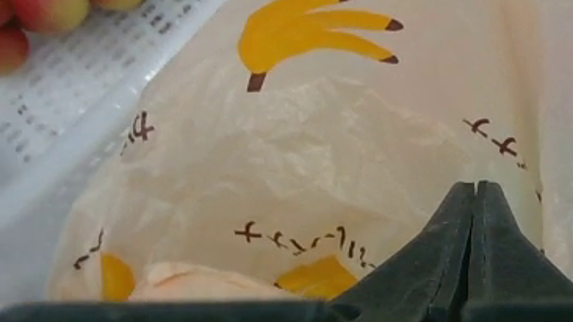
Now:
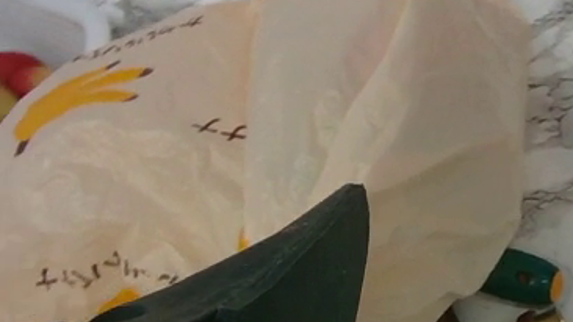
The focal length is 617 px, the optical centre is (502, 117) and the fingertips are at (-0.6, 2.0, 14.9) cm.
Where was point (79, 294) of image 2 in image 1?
[284, 258]
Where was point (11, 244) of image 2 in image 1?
[226, 193]
